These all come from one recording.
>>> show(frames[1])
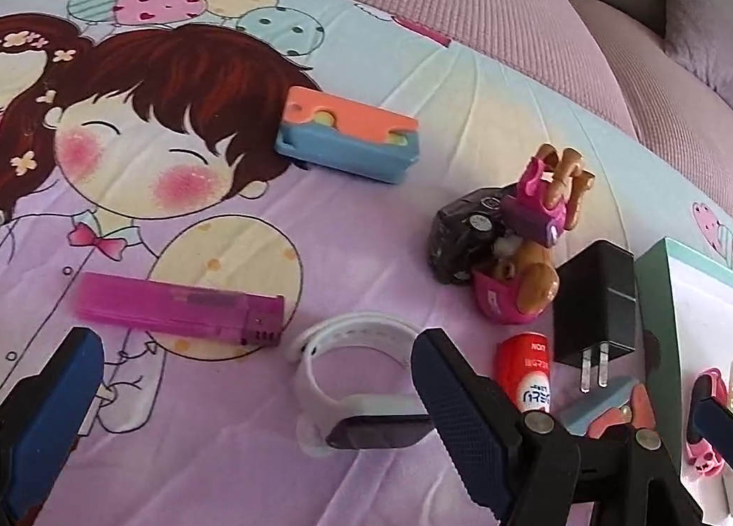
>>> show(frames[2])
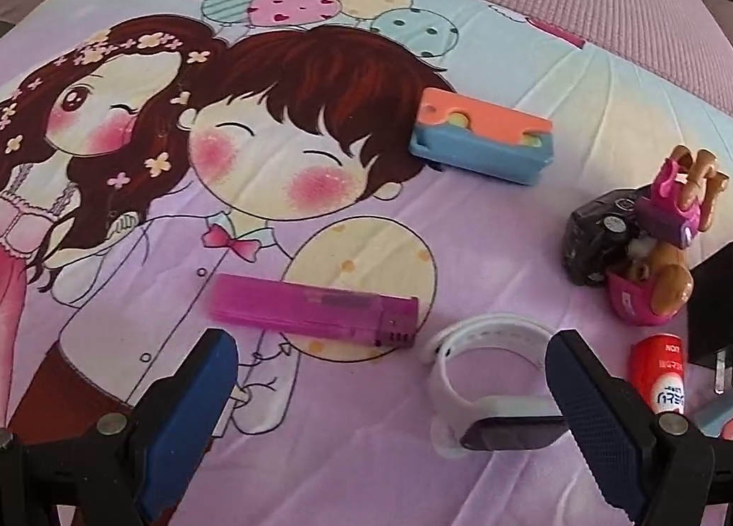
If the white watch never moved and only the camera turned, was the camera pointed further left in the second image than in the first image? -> yes
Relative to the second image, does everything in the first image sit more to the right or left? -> left
